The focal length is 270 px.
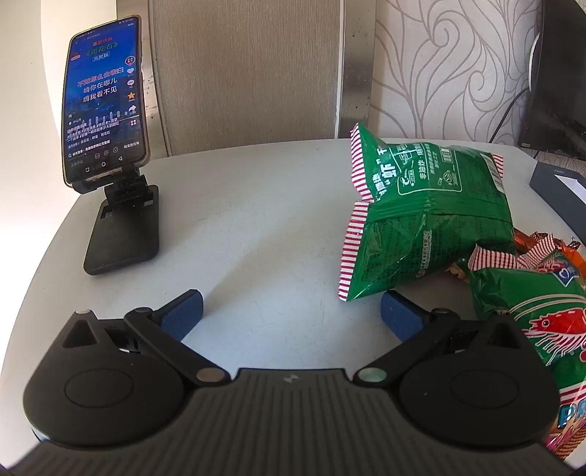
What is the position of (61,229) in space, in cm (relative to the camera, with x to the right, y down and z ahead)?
(-24.3, 0.0, 21.3)

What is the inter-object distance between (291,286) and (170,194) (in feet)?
0.546

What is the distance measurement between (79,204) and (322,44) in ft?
1.316

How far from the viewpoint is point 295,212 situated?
23.1 cm

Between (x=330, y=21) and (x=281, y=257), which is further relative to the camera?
(x=330, y=21)

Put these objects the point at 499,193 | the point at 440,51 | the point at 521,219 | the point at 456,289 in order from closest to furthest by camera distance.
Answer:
the point at 499,193, the point at 456,289, the point at 521,219, the point at 440,51

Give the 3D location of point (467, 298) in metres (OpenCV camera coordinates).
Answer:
(0.120, 0.047, 0.157)

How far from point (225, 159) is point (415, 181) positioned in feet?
0.799

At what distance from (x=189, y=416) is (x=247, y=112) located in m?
0.423

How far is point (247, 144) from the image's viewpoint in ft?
1.416

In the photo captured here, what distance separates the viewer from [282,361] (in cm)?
13.1

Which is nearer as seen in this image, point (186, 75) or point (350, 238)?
point (350, 238)

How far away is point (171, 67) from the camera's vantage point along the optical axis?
0.328 meters

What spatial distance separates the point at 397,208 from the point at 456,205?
0.110ft

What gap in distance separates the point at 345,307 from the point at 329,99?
14.13 inches

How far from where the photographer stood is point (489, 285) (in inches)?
4.04

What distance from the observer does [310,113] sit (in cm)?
41.7

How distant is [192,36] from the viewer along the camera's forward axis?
30.6 cm

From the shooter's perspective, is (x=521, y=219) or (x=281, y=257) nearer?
(x=281, y=257)

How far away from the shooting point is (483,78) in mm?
450

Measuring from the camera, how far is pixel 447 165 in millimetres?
130

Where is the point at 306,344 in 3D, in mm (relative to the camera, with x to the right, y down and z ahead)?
(8, 61, 138)

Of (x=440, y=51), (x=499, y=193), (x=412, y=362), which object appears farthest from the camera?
(x=440, y=51)
